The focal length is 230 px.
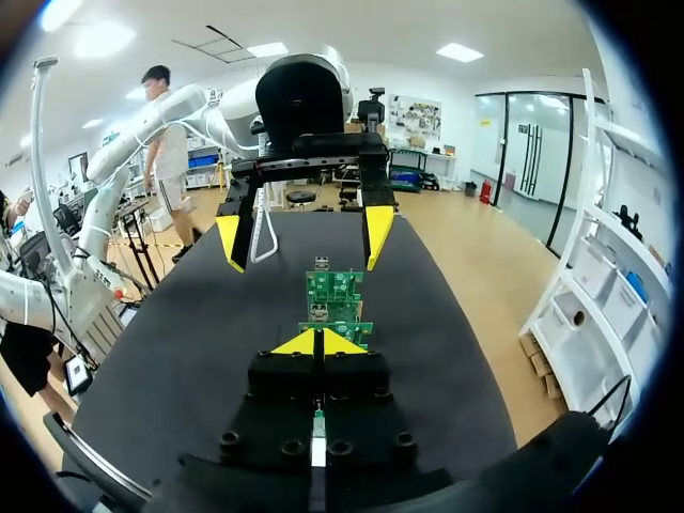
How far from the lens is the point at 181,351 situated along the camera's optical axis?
0.291m

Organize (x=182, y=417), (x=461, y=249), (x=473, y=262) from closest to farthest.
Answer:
(x=182, y=417), (x=473, y=262), (x=461, y=249)

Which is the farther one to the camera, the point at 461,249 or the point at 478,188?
the point at 478,188

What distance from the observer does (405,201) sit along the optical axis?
3254mm

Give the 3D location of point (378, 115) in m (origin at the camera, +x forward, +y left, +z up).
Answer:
(2.165, -0.572, 1.489)

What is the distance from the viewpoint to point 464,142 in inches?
150.01

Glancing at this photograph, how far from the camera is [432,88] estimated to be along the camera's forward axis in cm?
329.9

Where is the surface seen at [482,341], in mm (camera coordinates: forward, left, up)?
(1080, -965, -575)

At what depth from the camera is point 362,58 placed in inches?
121.07

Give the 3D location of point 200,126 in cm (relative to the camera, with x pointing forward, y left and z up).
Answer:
(47.4, 34.3, 33.1)

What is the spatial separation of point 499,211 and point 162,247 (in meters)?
5.146

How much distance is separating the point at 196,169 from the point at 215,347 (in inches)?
193.01

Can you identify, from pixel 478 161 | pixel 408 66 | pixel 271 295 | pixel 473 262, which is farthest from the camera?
pixel 478 161

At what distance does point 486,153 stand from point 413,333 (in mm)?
4995

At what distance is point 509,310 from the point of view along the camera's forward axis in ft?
4.143

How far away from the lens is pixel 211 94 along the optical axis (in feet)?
11.148

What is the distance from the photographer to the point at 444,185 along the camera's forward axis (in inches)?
159.49

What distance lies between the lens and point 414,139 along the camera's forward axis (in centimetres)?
386.2

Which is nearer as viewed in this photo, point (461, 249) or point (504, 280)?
point (504, 280)

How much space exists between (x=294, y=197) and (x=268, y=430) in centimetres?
236.9

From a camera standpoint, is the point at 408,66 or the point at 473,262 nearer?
the point at 473,262

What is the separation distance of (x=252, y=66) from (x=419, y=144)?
368.2 centimetres

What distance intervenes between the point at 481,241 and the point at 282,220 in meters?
2.425
